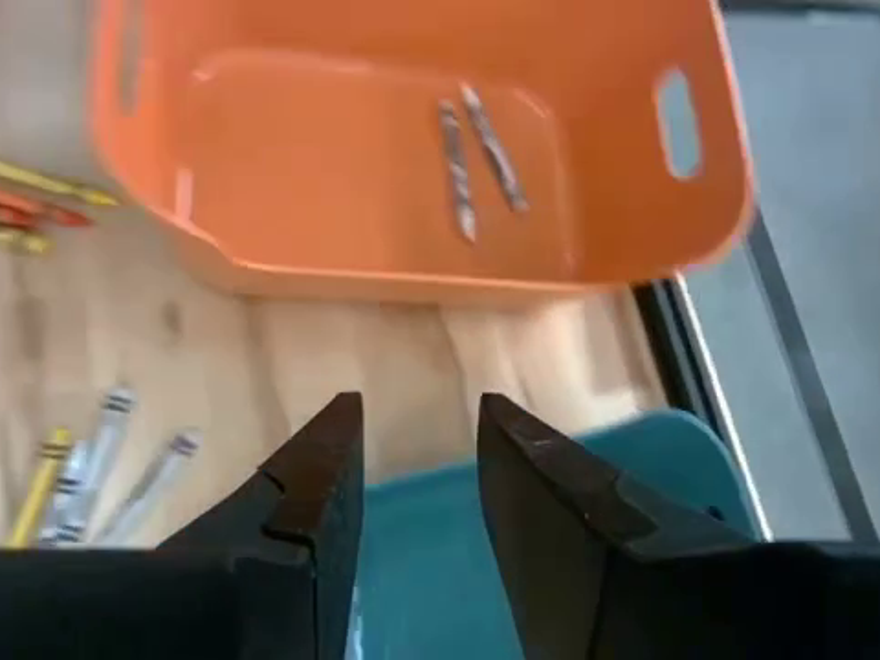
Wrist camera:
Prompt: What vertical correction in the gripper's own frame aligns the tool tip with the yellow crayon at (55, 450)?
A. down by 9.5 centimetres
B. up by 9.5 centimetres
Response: A

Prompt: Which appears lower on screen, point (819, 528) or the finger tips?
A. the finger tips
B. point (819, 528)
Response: B

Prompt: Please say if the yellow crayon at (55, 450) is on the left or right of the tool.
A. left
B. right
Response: A

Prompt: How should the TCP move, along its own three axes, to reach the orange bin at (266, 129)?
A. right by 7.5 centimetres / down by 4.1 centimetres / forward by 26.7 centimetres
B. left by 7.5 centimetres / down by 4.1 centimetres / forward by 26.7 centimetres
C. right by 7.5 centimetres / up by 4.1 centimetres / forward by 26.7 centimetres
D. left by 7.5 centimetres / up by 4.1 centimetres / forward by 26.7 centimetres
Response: D

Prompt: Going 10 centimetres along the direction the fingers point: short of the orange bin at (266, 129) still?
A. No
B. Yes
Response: B

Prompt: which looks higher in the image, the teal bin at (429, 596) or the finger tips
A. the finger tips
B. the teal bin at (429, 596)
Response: A

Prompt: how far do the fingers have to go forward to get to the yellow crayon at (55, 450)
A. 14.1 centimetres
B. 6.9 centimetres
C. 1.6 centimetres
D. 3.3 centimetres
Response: A

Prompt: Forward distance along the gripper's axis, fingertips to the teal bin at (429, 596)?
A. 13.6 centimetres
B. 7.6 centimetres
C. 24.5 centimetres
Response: A

